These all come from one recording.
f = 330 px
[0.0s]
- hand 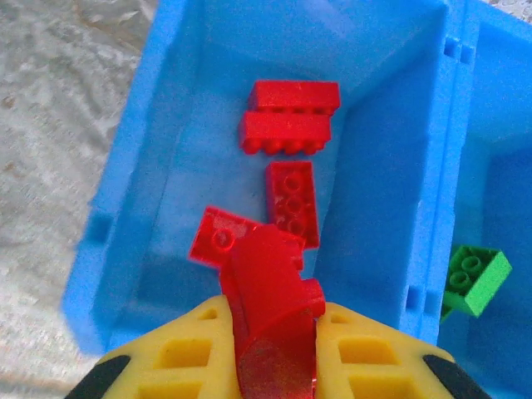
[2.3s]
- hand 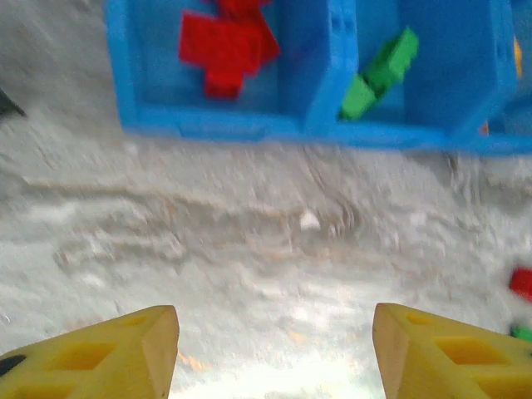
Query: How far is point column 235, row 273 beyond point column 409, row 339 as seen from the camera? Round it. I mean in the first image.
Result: Point column 235, row 273 sits 2 centimeters further back.
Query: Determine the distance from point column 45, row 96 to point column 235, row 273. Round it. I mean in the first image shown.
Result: Roughly 22 centimeters.
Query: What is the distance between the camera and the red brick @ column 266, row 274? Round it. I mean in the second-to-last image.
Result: It's about 8 centimeters away.
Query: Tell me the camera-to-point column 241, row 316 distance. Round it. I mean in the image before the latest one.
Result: Roughly 8 centimeters from the viewpoint.
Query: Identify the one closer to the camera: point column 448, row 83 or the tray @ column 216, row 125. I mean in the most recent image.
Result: The closer one is the tray @ column 216, row 125.
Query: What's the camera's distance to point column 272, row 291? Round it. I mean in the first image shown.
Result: I'd say 8 centimeters.
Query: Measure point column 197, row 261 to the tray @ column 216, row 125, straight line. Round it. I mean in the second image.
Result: roughly 12 centimeters
